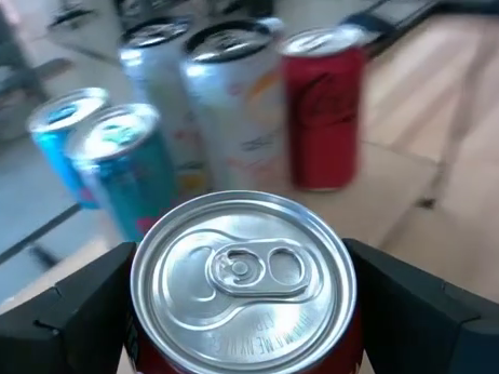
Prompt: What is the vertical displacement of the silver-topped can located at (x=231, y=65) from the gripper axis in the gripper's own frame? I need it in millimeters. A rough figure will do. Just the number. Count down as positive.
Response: -58

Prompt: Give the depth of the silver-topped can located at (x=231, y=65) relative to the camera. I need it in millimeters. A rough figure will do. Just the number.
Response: 183

